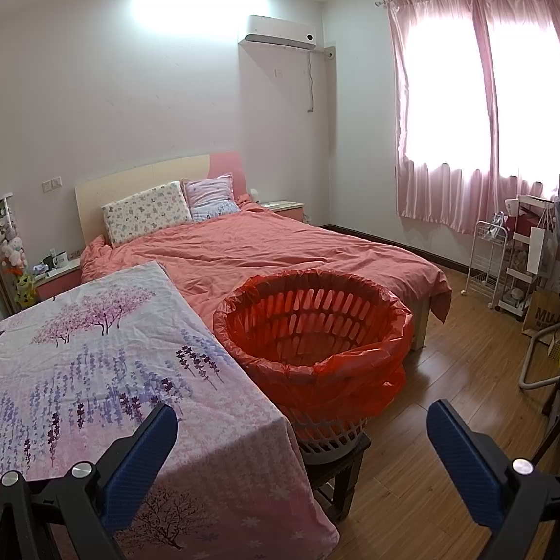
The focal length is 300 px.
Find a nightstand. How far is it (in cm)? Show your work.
Position in the image: (292, 206)
Endpoints: (268, 202), (304, 213)
Size in the image = sqrt((304 - 268)^2 + (213 - 202)^2) = 38 px
Actual size: about 34.4 cm
Distance = focal length * actual size / size in the image = 300 * 34.4 / 38 = 271.6 cm
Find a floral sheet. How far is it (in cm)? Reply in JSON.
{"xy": [66, 376], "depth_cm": 28.8}
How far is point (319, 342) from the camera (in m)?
0.577
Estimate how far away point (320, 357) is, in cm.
58.7
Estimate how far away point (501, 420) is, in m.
0.984
